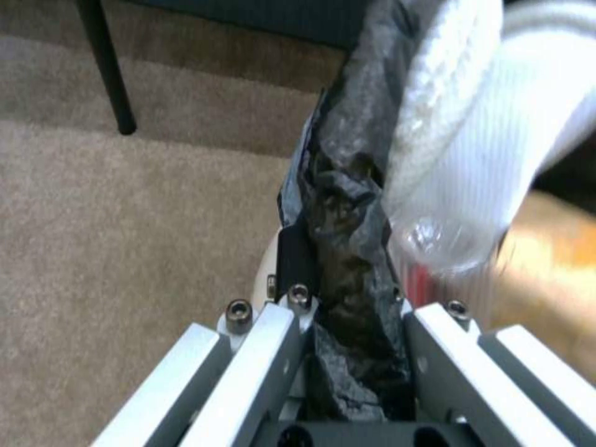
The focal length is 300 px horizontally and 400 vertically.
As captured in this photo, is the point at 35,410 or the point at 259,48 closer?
the point at 35,410

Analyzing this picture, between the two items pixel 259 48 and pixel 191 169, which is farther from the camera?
pixel 259 48

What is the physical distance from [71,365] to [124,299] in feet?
0.240

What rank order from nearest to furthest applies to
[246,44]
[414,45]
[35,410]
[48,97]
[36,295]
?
[414,45], [35,410], [36,295], [48,97], [246,44]

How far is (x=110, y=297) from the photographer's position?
0.372 m

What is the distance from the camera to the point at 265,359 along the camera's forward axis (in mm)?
74

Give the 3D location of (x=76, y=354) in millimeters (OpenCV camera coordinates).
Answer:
(-254, 113, 343)

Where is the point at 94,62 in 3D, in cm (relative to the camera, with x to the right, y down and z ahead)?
(-33.0, -19.5, 48.7)

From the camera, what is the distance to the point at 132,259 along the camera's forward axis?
0.393 m

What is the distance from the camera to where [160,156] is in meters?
0.455

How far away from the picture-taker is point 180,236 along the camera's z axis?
0.419 m

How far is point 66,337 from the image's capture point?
0.347m

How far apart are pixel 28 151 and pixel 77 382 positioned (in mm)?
254

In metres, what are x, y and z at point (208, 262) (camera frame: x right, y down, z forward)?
(-0.122, 0.041, 0.415)

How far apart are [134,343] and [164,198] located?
0.153 metres

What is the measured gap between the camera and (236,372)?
2.75 inches

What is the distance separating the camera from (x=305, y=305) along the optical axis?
9.9cm

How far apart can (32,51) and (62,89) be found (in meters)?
0.073

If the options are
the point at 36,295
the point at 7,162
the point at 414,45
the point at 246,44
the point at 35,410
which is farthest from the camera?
the point at 246,44

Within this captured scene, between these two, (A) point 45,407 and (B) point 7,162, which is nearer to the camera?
(A) point 45,407

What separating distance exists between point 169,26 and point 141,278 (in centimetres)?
36.2

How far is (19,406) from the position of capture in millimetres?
316

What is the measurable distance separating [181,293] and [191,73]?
29.6 centimetres
